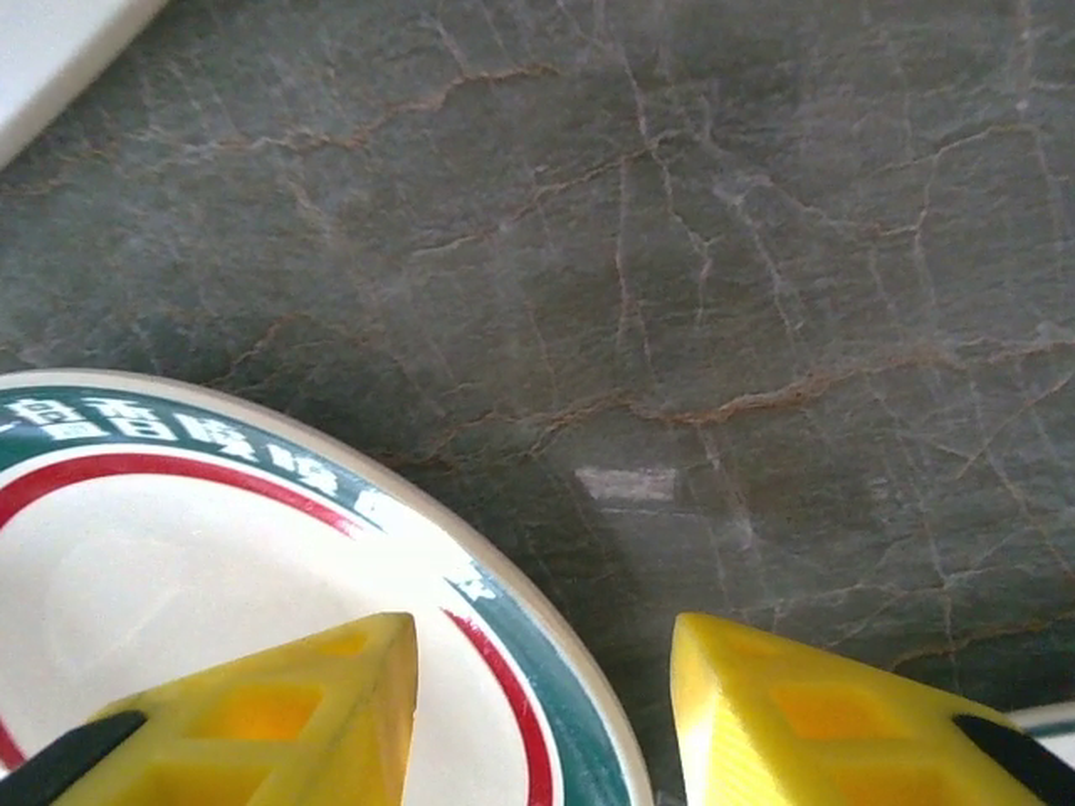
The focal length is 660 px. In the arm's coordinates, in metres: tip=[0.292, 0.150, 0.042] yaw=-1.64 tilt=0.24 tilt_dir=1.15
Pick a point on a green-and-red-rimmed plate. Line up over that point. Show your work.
Green-and-red-rimmed plate: pixel (170, 573)
Spot straight below the gripper: (560, 601)
Offset right in the picture: about -0.083 m
Offset up in the picture: about -0.015 m, after correcting for the viewing angle (in raw pixels, the point is above the landing spot)
Picture right, in the arm's axes = (cos(yaw), sin(yaw)) = (cos(-1.64), sin(-1.64)) = (-0.069, -0.998)
Picture up, in the arm's axes = (-sin(yaw), cos(yaw)) = (0.998, -0.069)
Move = offset right * picture right + offset up * picture up = -0.083 * (-0.069, -0.998) + (-0.015) * (0.998, -0.069) = (-0.009, 0.084) m
Goal = tip + move = (0.292, 0.150) + (-0.009, 0.084) = (0.283, 0.234) m
Distance to move = sqrt((-0.009)^2 + 0.084^2) = 0.084 m
Lined up before moving (within 0.02 m)? 0.084 >= 0.02, so no
